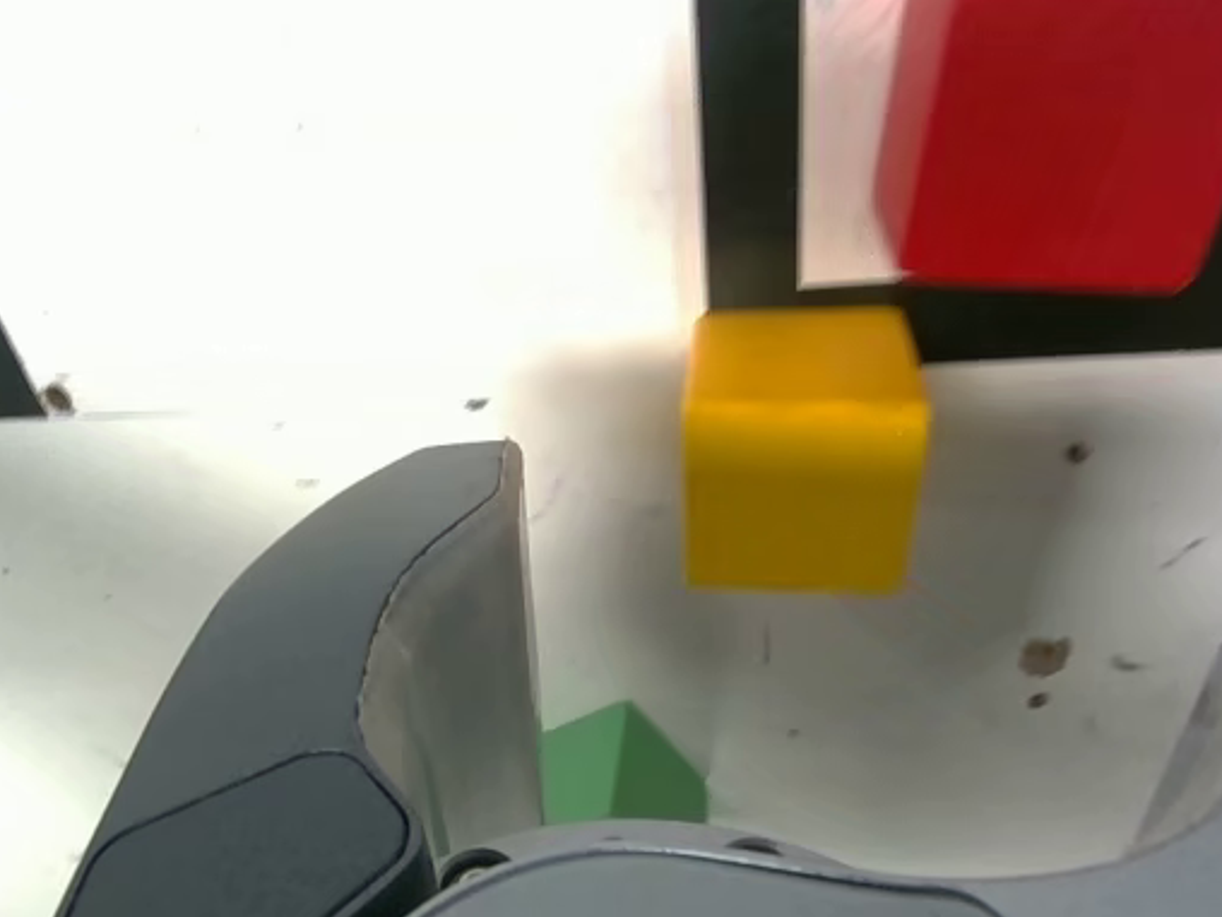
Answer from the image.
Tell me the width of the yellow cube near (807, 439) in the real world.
3.9 cm or so.
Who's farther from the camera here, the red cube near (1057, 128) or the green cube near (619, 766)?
The green cube, I'd say.
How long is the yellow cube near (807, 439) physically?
5.6 cm end to end.
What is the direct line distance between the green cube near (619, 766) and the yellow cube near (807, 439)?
I get 11.8 cm.
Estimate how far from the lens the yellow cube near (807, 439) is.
Looks like 15.4 cm.
